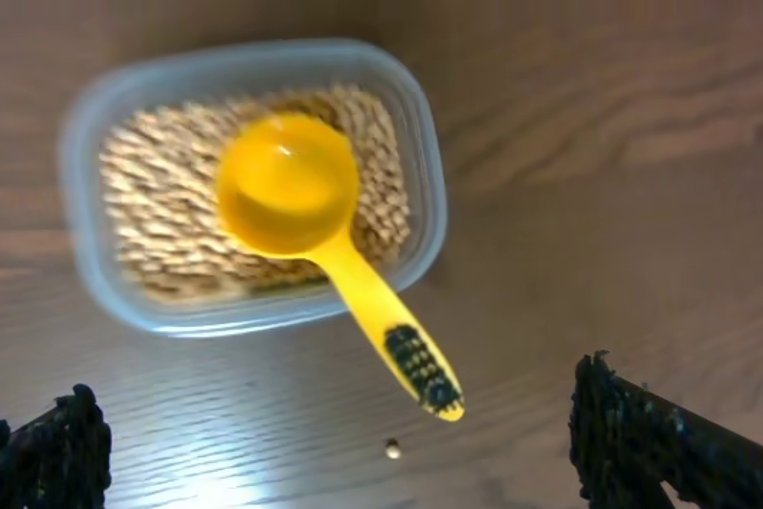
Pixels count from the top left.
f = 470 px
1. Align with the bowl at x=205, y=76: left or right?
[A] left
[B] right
[A]
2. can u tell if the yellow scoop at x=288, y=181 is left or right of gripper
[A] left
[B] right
[A]
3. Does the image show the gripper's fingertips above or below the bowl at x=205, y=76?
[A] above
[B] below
[B]
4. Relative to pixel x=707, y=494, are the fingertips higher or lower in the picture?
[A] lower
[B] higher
[B]
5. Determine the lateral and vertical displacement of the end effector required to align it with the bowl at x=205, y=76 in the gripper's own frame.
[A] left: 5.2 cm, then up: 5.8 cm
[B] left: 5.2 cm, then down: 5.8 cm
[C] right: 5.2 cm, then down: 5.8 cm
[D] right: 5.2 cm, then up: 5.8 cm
[A]
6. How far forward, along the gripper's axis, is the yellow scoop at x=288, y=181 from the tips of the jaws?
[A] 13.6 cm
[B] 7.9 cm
[A]
